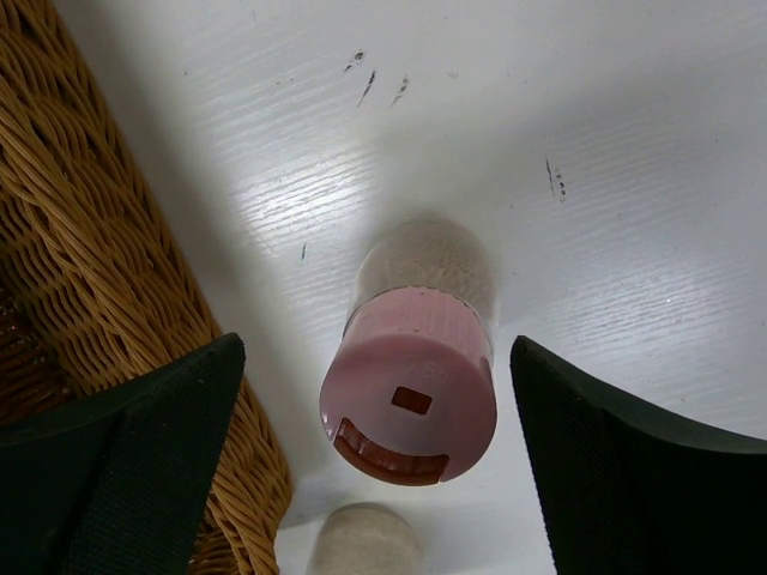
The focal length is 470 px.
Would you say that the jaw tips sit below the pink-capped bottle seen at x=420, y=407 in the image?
No.

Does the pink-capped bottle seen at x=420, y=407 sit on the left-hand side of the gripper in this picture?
No.

